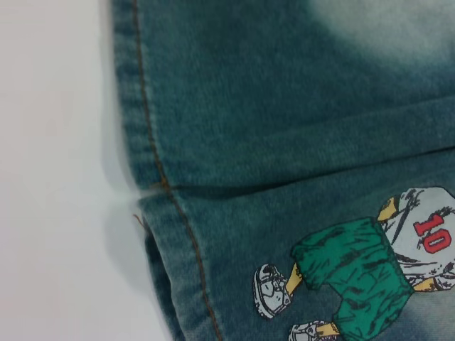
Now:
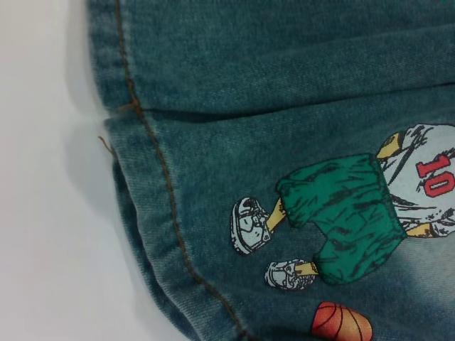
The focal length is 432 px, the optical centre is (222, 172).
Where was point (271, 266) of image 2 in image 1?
[294, 329]
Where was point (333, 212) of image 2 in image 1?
[345, 272]
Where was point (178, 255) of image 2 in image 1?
[209, 325]
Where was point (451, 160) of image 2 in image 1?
[444, 218]
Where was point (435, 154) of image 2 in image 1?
[429, 214]
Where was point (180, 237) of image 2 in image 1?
[210, 307]
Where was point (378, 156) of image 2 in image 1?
[379, 219]
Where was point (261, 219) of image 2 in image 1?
[281, 284]
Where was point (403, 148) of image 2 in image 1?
[400, 210]
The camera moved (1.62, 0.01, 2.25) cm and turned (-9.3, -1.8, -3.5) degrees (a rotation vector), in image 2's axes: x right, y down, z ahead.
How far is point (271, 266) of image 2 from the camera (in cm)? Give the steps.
In image 1: (294, 329)
Lens distortion: small
Corrected for the turn = (294, 329) rotated by (9.3, 1.8, 3.5) degrees = (297, 258)
Shift in x = 297 - 271 = 26 px
Pixels from centre = 297 - 222 = 75 px
Depth = (focal length * move right - pixels from centre * move ahead) / shift = (432 * 1.62 - 75 * 2.25) / 26 = (699.84 - 168.75) / 26 = 531.09 / 26 = 20.4 cm
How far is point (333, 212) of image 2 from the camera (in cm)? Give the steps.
In image 1: (345, 272)
Lens distortion: small
Corrected for the turn = (345, 272) rotated by (9.3, 1.8, 3.5) degrees = (352, 208)
Shift in x = 352 - 333 = 19 px
Pixels from centre = 352 - 222 = 130 px
Depth = (focal length * move right - pixels from centre * move ahead) / shift = (432 * 1.62 - 130 * 2.25) / 19 = (699.84 - 292.5) / 19 = 407.34 / 19 = 21.4 cm
